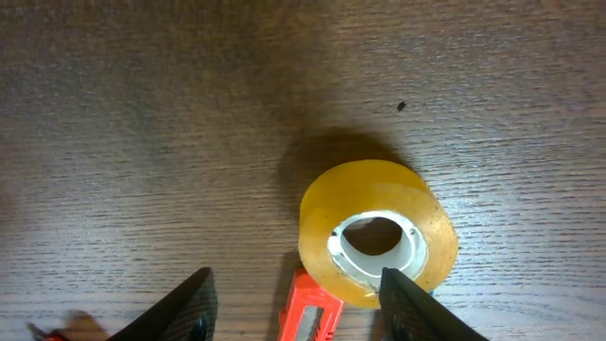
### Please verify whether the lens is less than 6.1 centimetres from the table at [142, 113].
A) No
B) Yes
A) No

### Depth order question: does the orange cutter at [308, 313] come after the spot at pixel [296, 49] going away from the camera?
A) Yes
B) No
A) Yes

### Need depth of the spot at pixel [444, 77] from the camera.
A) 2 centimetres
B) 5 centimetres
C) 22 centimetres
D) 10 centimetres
D) 10 centimetres

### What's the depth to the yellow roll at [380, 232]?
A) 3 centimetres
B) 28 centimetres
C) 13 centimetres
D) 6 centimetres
C) 13 centimetres

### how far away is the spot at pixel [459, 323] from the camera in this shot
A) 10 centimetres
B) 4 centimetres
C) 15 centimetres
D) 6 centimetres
D) 6 centimetres

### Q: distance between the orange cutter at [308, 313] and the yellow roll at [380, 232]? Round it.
5 centimetres

